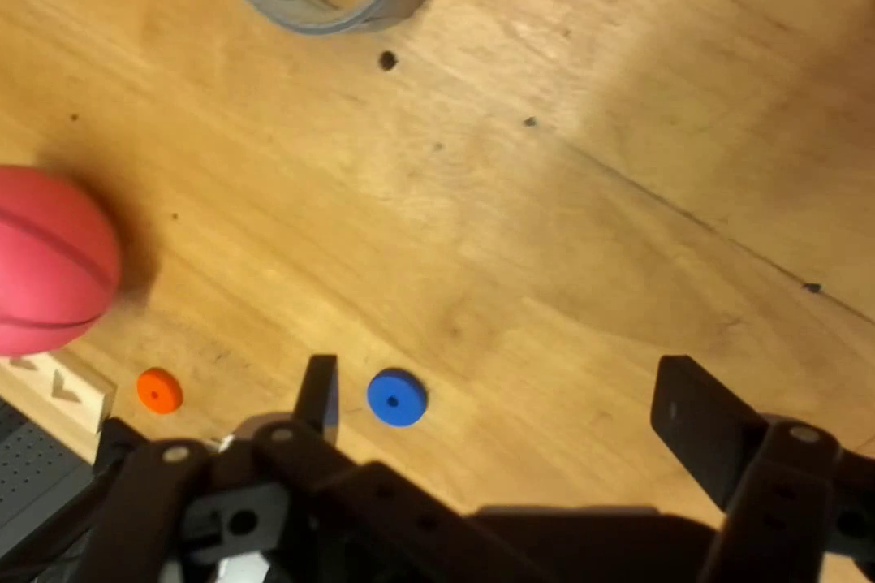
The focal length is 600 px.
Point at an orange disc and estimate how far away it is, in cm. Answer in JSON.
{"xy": [160, 390], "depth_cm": 45.5}
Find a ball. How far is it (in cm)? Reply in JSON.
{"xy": [8, 262], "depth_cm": 32.6}
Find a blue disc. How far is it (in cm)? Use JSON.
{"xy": [396, 397], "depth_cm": 36.9}
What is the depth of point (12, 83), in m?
0.40
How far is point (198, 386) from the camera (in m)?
0.45
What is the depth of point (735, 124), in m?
0.25
